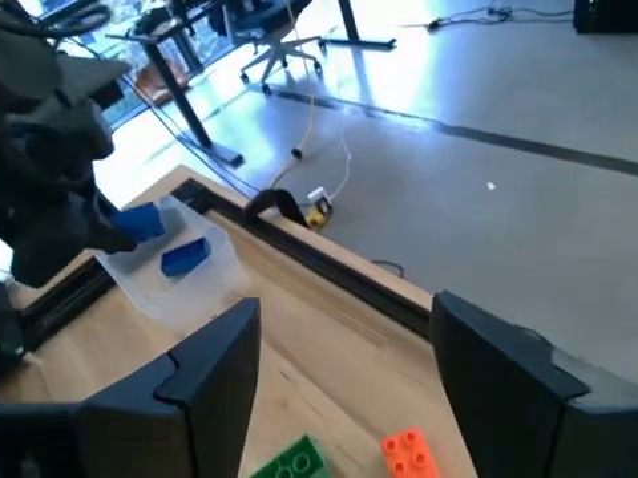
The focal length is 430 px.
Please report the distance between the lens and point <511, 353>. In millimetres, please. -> roughly 73 mm
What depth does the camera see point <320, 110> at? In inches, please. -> roughly 105.3 in
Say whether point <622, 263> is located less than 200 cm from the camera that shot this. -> yes
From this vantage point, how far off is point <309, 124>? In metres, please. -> roughly 2.597 m
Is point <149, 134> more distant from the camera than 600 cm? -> no
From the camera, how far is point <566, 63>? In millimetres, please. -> roughly 2196 mm
